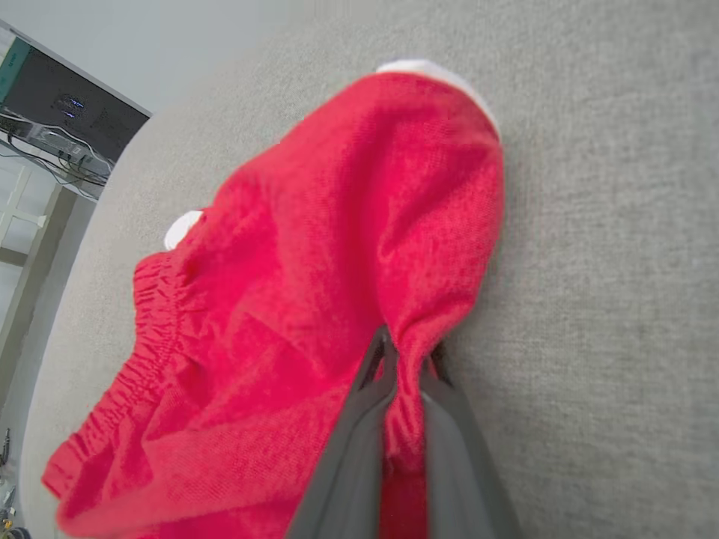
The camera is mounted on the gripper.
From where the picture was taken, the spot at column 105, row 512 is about 0.118 m away.
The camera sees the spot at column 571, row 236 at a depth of 0.094 m.
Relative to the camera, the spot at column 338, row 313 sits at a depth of 0.097 m.
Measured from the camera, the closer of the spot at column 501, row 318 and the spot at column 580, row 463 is the spot at column 580, row 463.
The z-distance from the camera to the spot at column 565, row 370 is 0.084 m.
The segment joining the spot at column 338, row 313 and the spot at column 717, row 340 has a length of 0.086 m.
